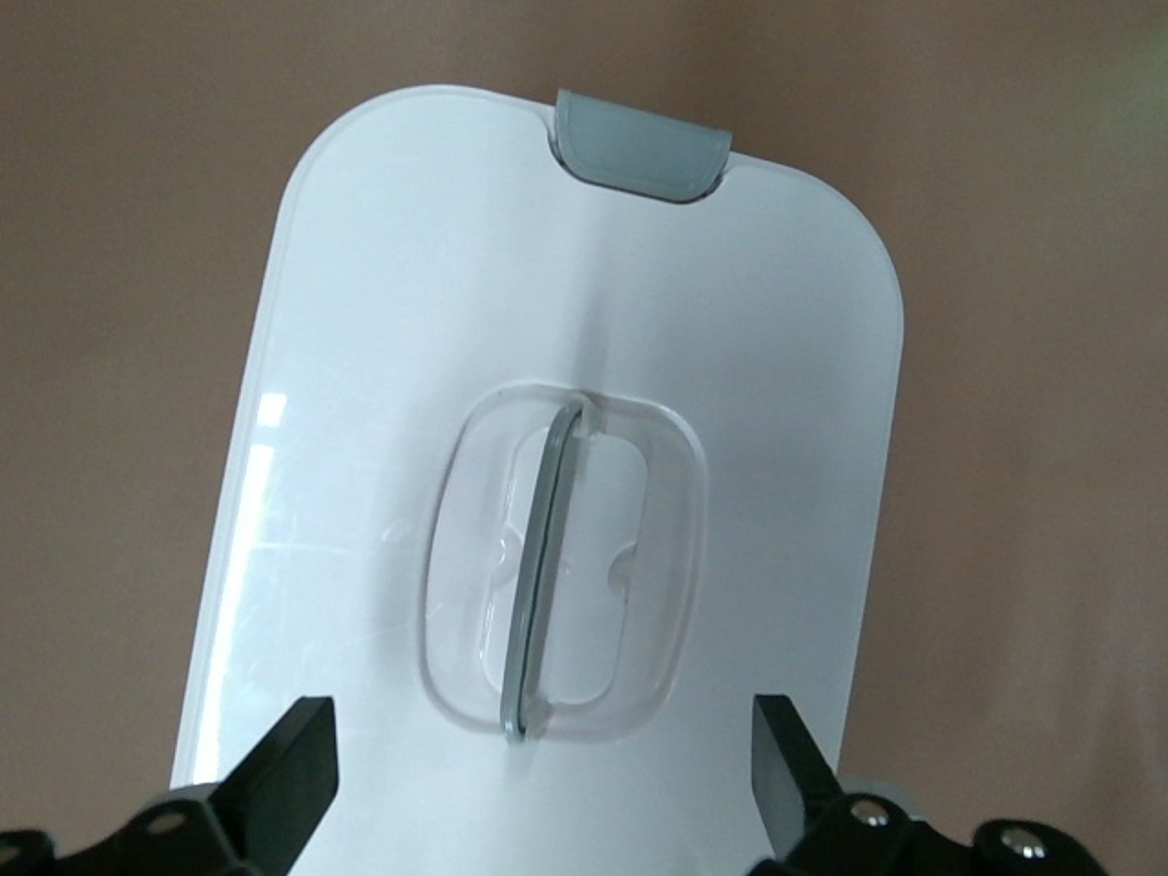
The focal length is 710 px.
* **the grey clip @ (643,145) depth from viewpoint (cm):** 26.1
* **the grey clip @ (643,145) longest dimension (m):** 0.065
